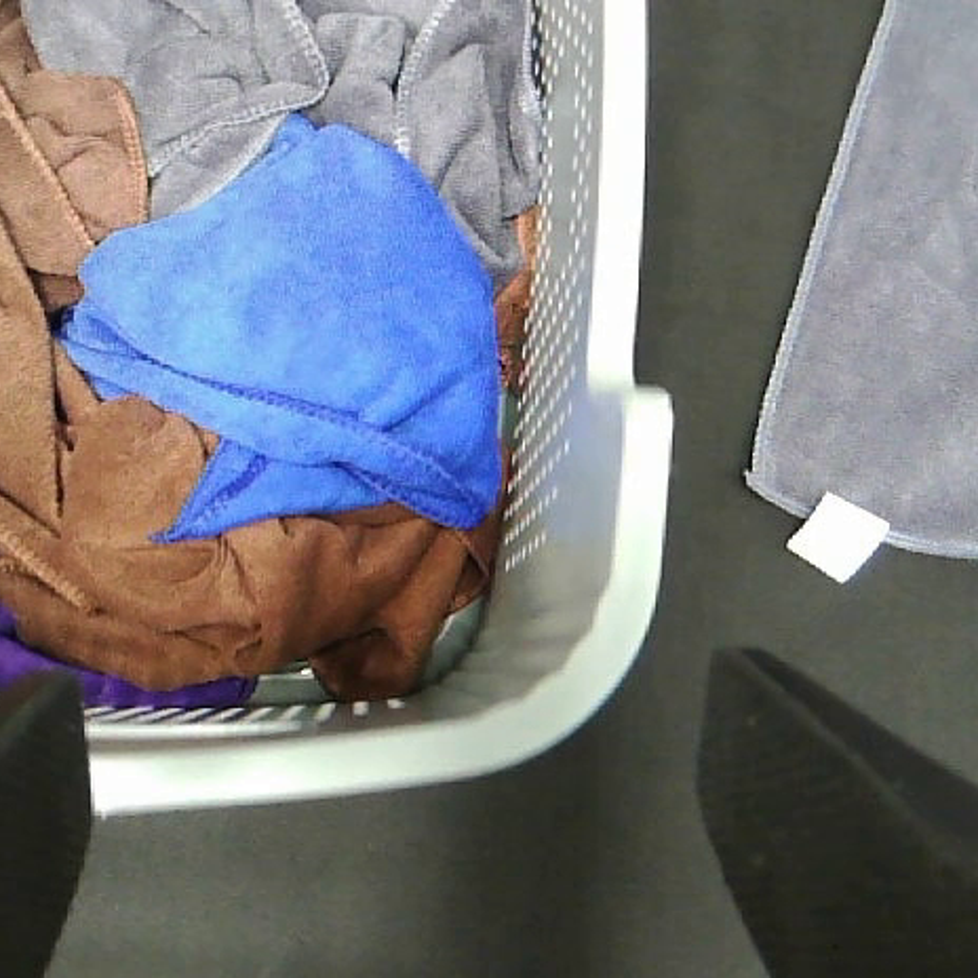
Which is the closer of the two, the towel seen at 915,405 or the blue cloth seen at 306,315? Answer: blue cloth
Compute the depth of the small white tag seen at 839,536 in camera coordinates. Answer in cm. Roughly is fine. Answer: 40
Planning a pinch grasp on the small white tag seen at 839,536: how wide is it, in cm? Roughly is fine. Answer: 3
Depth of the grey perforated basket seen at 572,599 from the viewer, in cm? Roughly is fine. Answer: 23
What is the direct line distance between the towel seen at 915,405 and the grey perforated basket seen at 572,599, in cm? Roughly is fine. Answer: 26
